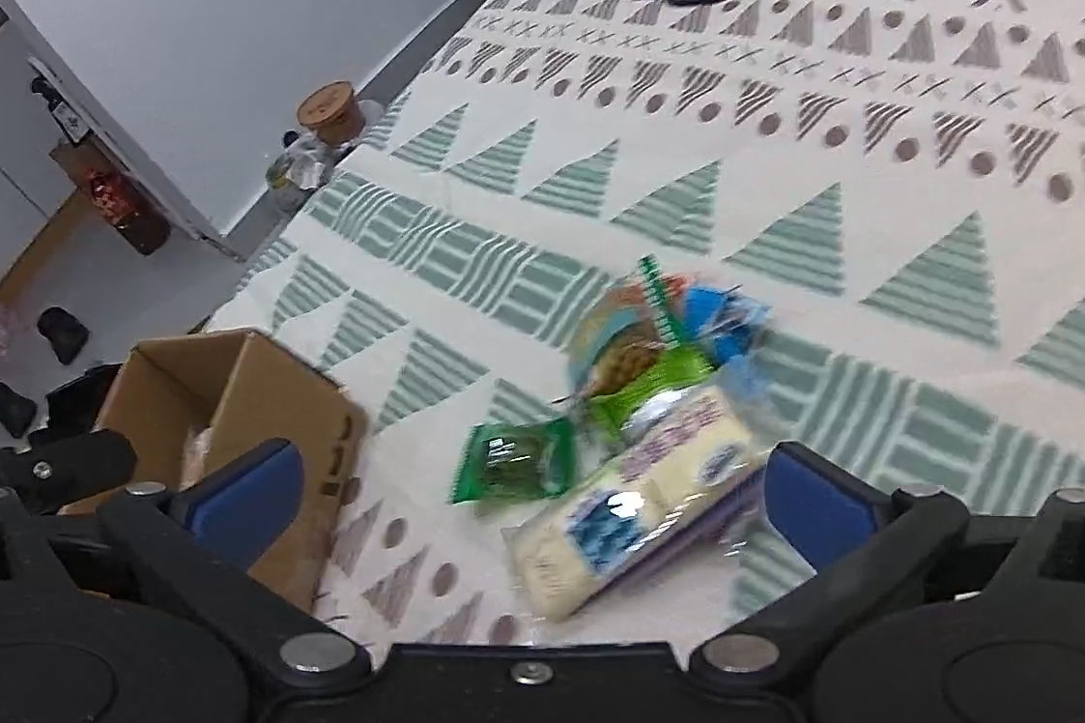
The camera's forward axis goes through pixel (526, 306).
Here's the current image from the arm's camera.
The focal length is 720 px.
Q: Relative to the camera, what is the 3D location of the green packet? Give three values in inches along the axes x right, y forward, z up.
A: (-0.3, 12.7, -3.4)
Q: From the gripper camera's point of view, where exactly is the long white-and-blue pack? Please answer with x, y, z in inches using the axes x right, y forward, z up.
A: (1.7, 10.4, -3.6)
